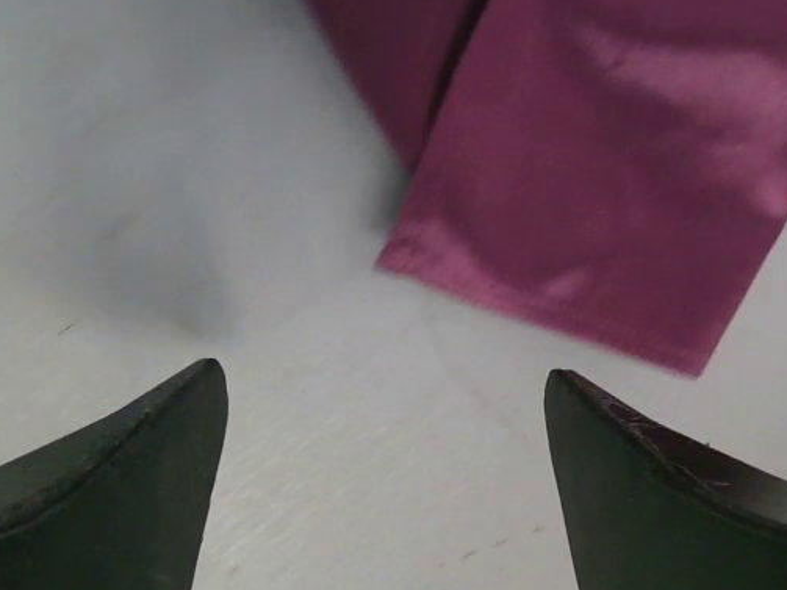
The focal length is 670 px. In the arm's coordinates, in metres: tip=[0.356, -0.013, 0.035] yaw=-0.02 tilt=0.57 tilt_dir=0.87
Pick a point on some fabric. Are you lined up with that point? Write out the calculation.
Fabric: pixel (606, 74)
Where the gripper would land: (342, 337)
Gap right in the image ~ 0.062 m
Gap up in the image ~ 0.062 m
Image right, in the arm's axes = (cos(yaw), sin(yaw)) = (cos(-0.02), sin(-0.02)) = (1.000, -0.020)
Image up, in the arm's axes = (-sin(yaw), cos(yaw)) = (0.020, 1.000)
Move = gap right * image right + gap up * image up = 0.062 * (1.000, -0.020) + 0.062 * (0.020, 1.000) = (0.063, 0.061) m
New position = tip + move = (0.356, -0.013) + (0.063, 0.061) = (0.419, 0.048) m
Length of the move = sqrt(0.063**2 + 0.061**2) = 0.088 m
Lined up (within 0.02 m)? 0.088 >= 0.02, so no
